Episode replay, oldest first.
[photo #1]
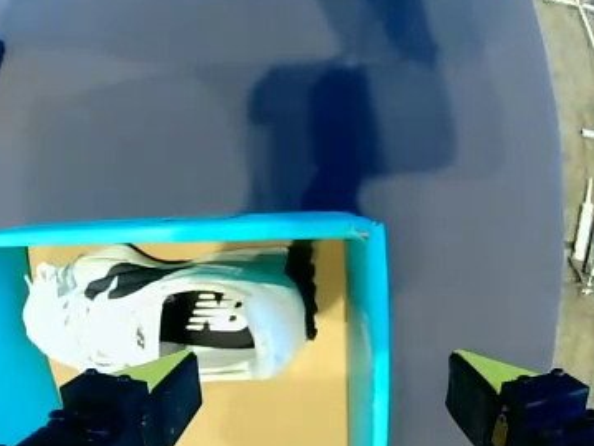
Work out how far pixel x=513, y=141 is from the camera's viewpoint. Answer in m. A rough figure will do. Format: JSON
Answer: {"answer_m": 0.29}
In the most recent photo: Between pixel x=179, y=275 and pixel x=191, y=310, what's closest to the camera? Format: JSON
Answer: {"answer": "pixel x=179, y=275"}
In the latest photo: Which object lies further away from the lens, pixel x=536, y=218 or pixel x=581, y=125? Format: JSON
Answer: {"answer": "pixel x=581, y=125"}
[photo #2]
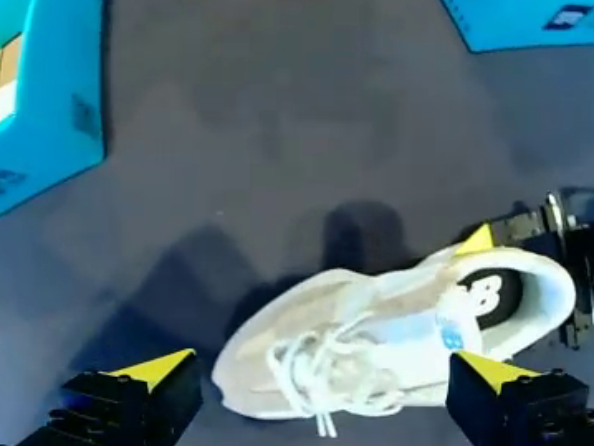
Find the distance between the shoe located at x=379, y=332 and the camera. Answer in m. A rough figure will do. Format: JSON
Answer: {"answer_m": 0.21}
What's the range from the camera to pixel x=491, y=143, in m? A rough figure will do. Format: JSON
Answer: {"answer_m": 0.30}
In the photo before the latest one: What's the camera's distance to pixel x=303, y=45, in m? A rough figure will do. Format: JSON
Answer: {"answer_m": 0.30}
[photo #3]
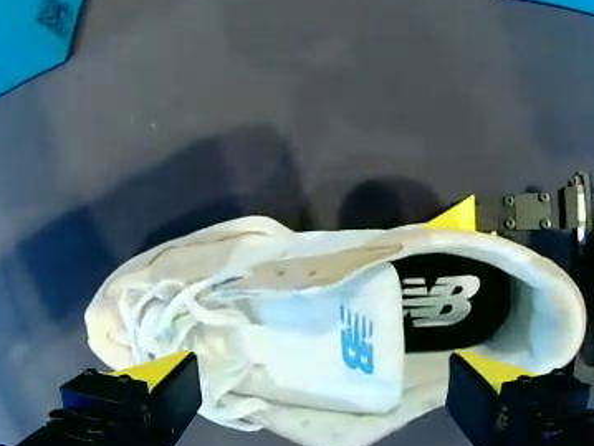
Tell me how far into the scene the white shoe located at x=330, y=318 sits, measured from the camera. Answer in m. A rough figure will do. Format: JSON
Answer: {"answer_m": 0.13}
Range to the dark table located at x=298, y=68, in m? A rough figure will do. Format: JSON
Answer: {"answer_m": 0.24}
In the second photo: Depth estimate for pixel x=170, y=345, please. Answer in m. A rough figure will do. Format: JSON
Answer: {"answer_m": 0.32}
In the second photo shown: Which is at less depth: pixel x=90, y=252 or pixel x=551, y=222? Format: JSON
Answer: {"answer": "pixel x=551, y=222"}
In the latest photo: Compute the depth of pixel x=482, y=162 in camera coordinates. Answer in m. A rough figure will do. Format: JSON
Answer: {"answer_m": 0.22}
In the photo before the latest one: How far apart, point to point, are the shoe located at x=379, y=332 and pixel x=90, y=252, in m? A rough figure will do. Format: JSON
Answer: {"answer_m": 0.30}
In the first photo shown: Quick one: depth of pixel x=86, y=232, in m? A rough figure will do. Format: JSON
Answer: {"answer_m": 0.17}
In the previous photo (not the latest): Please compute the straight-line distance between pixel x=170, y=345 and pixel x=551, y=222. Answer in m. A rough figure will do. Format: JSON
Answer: {"answer_m": 0.36}
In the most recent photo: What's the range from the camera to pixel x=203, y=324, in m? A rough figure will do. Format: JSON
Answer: {"answer_m": 0.15}
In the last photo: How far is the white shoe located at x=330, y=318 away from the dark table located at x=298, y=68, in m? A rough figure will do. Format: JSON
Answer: {"answer_m": 0.18}
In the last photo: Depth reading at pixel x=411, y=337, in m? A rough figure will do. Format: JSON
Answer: {"answer_m": 0.19}
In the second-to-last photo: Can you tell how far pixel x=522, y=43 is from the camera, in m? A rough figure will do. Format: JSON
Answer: {"answer_m": 0.30}
